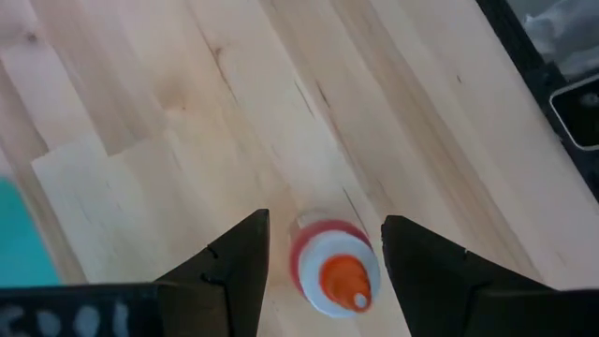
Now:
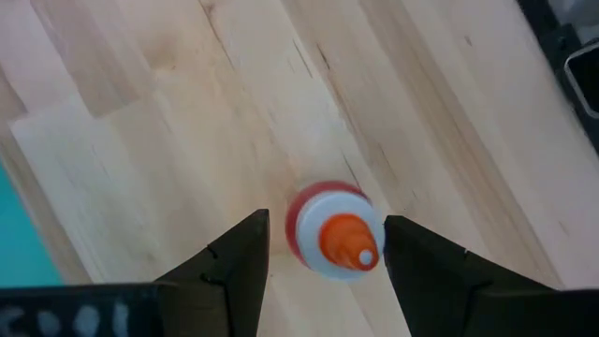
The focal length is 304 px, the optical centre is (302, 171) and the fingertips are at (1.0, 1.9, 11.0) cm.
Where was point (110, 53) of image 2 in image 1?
[125, 95]
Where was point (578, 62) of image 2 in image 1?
[562, 98]
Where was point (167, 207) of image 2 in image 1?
[175, 238]
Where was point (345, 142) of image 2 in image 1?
[344, 176]
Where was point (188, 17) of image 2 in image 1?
[197, 60]
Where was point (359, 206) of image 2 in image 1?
[358, 248]
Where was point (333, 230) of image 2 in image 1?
[333, 270]
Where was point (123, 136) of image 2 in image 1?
[135, 172]
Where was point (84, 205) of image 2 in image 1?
[99, 239]
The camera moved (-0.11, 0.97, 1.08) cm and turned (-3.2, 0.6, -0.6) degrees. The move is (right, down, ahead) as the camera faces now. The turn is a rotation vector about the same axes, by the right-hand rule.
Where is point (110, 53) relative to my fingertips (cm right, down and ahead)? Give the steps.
Same point in image 1: (125, 95)
Lens distortion: small
With the camera's turn undone = (125, 95) rotated by (3.2, -0.6, 0.6) degrees = (119, 74)
Disparity in y = 74 - 53 = 21 px
Pixels from centre = 74 - 171 = -97 px
Depth = (focal length * move down - pixels from centre * move ahead) / disparity = (304 * 0.97 - (-97) * 1.08) / 21 = (294.88 - (-104.76)) / 21 = 399.64 / 21 = 19.0 cm
Right of the camera = (x - centre x) * depth / focal length = (110 - 302) * 19.0 / 304 = -12.0 cm
Down from the camera = (y - centre y) * depth / focal length = (53 - 171) * 19.0 / 304 = -7.4 cm
Offset = (right, down, depth) - fingertips = (-12.0, -7.4, 19.0) - (1.0, 1.9, 11.0) = (-13.0, -9.3, 8.0) cm
Would closing now pinch that exact spot? no
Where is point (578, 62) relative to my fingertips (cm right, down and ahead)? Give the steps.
Same point in image 1: (562, 98)
Lens distortion: small
With the camera's turn undone = (562, 98) rotated by (3.2, -0.6, 0.6) degrees = (561, 83)
Disparity in y = 83 - 62 = 21 px
Pixels from centre = 83 - 171 = -88 px
Depth = (focal length * move down - pixels from centre * move ahead) / disparity = (304 * 0.97 - (-88) * 1.08) / 21 = (294.88 - (-95.04)) / 21 = 389.92 / 21 = 18.6 cm
Right of the camera ≈ 17.1 cm
Down from the camera ≈ -6.8 cm
Offset = (right, down, depth) - fingertips = (17.1, -6.8, 18.6) - (1.0, 1.9, 11.0) = (16.1, -8.7, 7.6) cm
Would closing now pinch that exact spot? no
